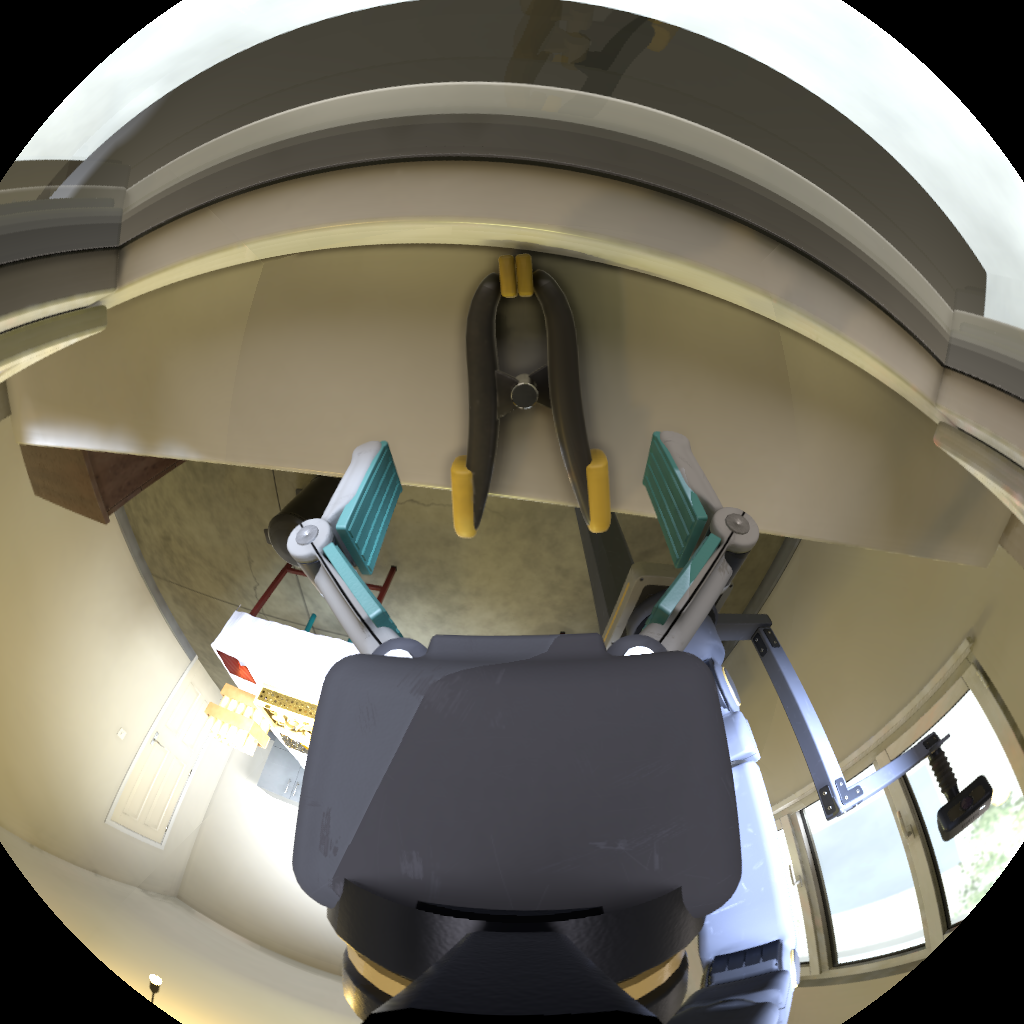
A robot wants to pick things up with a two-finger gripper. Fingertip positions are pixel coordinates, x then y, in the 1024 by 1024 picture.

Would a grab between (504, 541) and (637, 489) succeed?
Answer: No

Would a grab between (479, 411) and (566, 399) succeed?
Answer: No

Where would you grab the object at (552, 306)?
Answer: [[450, 407], [602, 398]]

